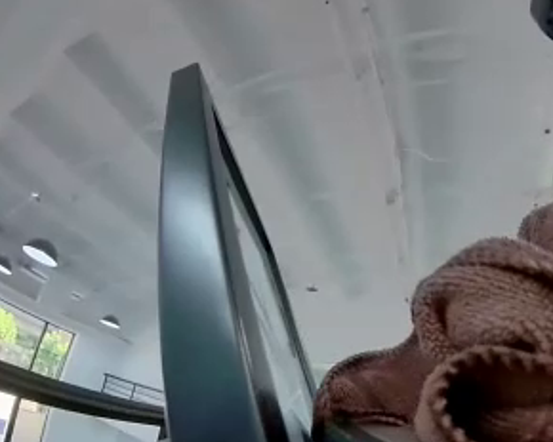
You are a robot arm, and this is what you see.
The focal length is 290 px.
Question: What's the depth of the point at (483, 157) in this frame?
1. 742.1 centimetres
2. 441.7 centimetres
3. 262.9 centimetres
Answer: 3. 262.9 centimetres

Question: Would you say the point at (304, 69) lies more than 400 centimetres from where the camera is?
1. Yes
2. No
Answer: 2. No

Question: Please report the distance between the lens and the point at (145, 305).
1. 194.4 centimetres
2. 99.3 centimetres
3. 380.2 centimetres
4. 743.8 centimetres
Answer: 4. 743.8 centimetres

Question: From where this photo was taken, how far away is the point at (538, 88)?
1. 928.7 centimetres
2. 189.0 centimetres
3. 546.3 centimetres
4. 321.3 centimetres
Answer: 2. 189.0 centimetres

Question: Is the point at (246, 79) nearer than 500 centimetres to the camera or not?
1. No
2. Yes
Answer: 2. Yes

